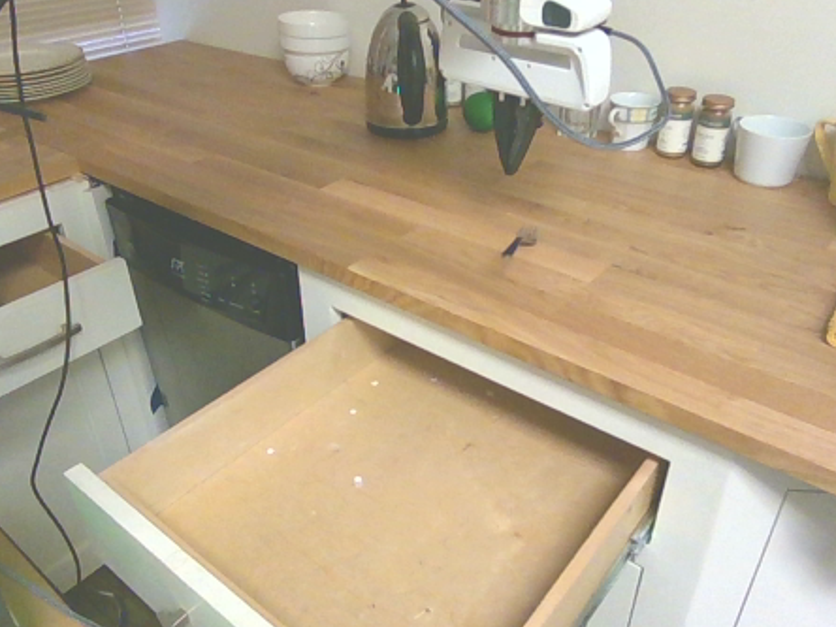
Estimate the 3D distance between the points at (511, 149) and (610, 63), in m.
0.149
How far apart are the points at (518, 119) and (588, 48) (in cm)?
12.4
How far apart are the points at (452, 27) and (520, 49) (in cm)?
8.8
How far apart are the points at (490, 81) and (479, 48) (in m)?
0.037
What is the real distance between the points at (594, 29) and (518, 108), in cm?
12.0
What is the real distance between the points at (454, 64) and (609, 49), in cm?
17.7
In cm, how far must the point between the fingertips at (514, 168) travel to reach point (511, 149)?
2.7
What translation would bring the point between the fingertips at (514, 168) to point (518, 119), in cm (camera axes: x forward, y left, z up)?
-4.7, 0.3, 4.5
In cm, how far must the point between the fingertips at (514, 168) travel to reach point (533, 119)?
6.6
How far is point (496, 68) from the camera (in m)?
0.785
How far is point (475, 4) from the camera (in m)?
0.783
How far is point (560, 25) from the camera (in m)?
0.697
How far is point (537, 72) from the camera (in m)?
0.753
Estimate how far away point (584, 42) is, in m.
0.697
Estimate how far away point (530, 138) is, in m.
0.821
